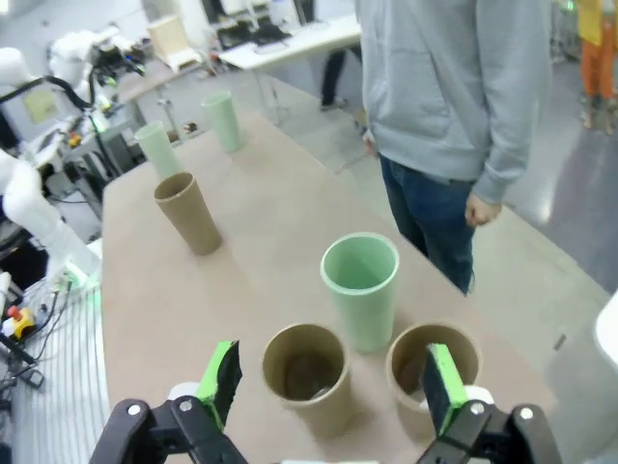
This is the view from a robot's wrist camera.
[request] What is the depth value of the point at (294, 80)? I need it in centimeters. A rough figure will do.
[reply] 389 centimeters.
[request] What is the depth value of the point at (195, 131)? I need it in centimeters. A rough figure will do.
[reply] 353 centimeters.
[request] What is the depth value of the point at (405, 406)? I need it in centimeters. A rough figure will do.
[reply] 28 centimeters.
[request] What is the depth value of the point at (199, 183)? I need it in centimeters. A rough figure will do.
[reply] 91 centimeters.
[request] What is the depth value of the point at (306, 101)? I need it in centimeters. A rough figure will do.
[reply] 338 centimeters.
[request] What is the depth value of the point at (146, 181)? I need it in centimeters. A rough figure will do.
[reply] 101 centimeters.
